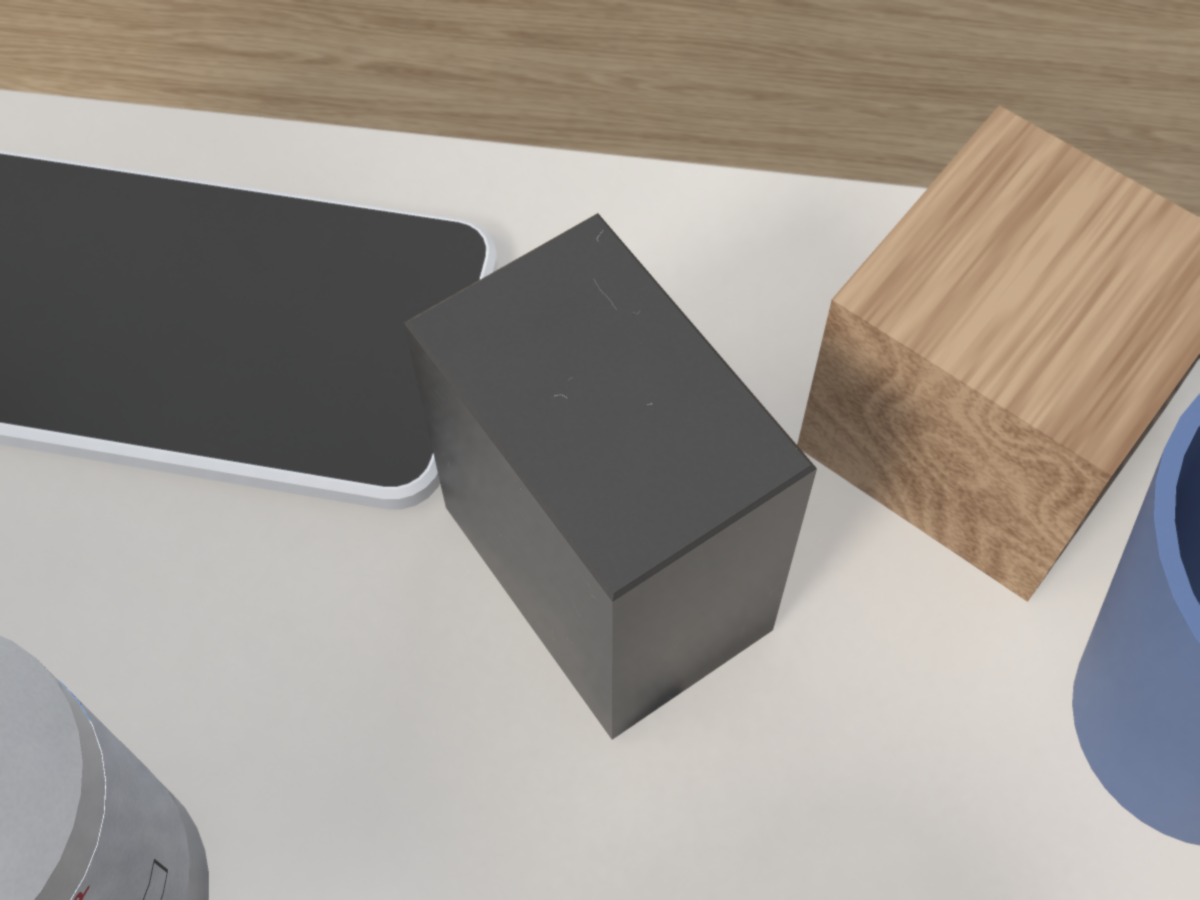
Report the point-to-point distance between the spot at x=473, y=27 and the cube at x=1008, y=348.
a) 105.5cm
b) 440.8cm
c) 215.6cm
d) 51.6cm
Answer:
a) 105.5cm
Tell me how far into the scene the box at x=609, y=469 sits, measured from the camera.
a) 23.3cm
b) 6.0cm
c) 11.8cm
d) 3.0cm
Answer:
a) 23.3cm
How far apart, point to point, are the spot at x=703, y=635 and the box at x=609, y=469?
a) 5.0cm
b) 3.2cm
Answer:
a) 5.0cm
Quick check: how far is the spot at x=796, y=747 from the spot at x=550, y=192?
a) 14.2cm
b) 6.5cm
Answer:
a) 14.2cm
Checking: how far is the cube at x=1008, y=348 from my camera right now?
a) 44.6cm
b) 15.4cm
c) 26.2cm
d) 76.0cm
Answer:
c) 26.2cm
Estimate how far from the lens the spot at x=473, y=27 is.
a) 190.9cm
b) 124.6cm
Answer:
b) 124.6cm
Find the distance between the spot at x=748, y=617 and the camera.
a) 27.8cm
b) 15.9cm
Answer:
a) 27.8cm
